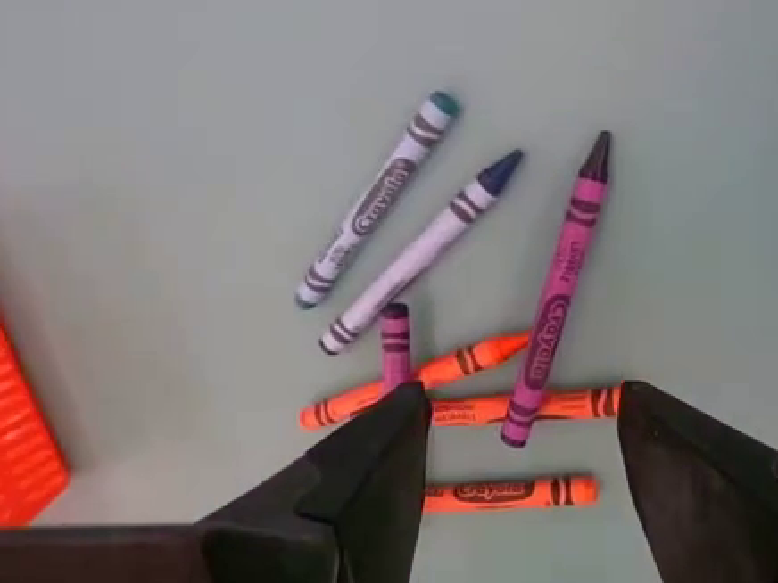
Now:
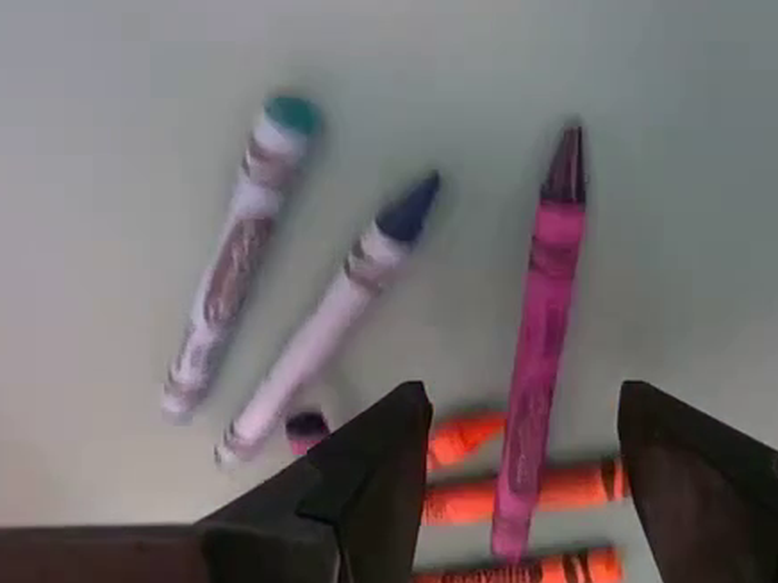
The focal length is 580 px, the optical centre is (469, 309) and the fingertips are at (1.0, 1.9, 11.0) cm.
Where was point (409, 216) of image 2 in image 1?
[499, 176]
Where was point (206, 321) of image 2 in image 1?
[351, 229]
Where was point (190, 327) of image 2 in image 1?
[338, 231]
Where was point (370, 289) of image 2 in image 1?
[464, 220]
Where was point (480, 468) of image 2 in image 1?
[502, 384]
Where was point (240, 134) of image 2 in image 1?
[411, 109]
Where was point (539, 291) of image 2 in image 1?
[569, 234]
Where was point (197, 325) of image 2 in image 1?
[344, 230]
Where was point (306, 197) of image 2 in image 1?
[439, 154]
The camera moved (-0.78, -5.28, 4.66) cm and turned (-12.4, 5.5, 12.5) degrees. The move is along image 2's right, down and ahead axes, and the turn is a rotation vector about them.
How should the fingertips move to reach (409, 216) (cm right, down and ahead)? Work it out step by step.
Match in image 1: (499, 176)
Lens distortion: small
Corrected for the turn = (499, 176) rotated by (12.4, -5.5, -12.5) degrees = (397, 38)
Parallax in y = 38 − 216 = -178 px
Pixels from centre = 38 − 309 = -271 px
Depth = (focal length × move down − pixels from centre × move ahead) ÷ parallax = (580 × (-5.28) − (-271) × 4.66) ÷ (-178) = (-3062.4 − (-1262.86)) ÷ (-178) = -1799.54 ÷ (-178) = 10.1 cm
Right of the camera = (x − centre x) × depth ÷ focal length = (409 − 469) × 10.1 ÷ 580 = -1.0 cm
Down from the camera = (y − centre y) × depth ÷ focal length = (216 − 309) × 10.1 ÷ 580 = -1.6 cm
Offset = (right, down, depth) − fingertips = (-1.0, -1.6, 10.1) − (1.0, 1.9, 11.0) = (-2.0, -3.5, -0.9) cm
If I closed now, would that point be between the fingertips? no
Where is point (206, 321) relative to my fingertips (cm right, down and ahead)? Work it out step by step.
Match in image 1: (351, 229)
Lens distortion: small
Corrected for the turn = (351, 229) rotated by (12.4, -5.5, -12.5) degrees = (254, 129)
Parallax in y = 129 − 321 = -192 px
Pixels from centre = 129 − 309 = -180 px
Depth = (focal length × move down − pixels from centre × move ahead) ÷ parallax = (580 × (-5.28) − (-180) × 4.66) ÷ (-192) = (-3062.4 − (-838.8)) ÷ (-192) = -2223.6 ÷ (-192) = 11.6 cm
Right of the camera = (x − centre x) × depth ÷ focal length = (206 − 469) × 11.6 ÷ 580 = -5.3 cm
Down from the camera = (y − centre y) × depth ÷ focal length = (321 − 309) × 11.6 ÷ 580 = 0.2 cm
Offset = (right, down, depth) − fingertips = (-5.3, 0.2, 11.6) − (1.0, 1.9, 11.0) = (-6.3, -1.7, 0.6) cm
If I closed now, would that point be between the fingertips? no
